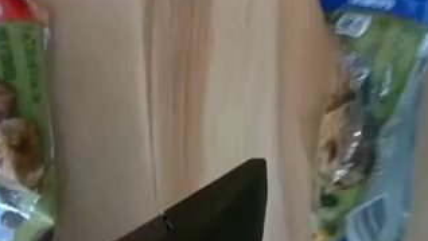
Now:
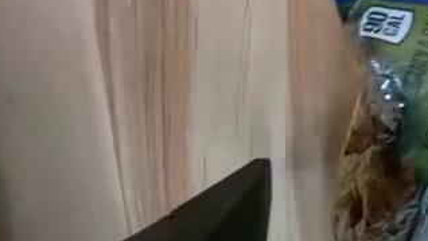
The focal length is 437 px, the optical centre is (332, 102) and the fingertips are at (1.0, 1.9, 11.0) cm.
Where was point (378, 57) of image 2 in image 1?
[347, 46]
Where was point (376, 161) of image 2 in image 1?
[346, 113]
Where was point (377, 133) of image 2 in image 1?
[347, 95]
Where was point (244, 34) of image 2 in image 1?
[246, 40]
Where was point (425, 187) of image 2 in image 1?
[379, 130]
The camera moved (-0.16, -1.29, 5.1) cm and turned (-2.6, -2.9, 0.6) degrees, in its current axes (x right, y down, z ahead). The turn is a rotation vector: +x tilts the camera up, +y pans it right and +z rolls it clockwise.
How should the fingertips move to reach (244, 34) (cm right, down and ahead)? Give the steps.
In image 1: (246, 40)
Lens distortion: small, but there's too little parallax to triangulate reliably
Depth by eye ≈ 11.1 cm
Right of the camera = (x - centre x) * depth / focal length = (244 - 332) * 11.1 / 437 = -2.2 cm
Down from the camera = (y - centre y) * depth / focal length = (34 - 102) * 11.1 / 437 = -1.7 cm
From the fingertips = (right, down, depth) - fingertips = (-2.2, -1.7, 11.1) - (1.0, 1.9, 11.0) = (-3.2, -3.6, 0.1) cm
Is that point where the fingertips would close? no
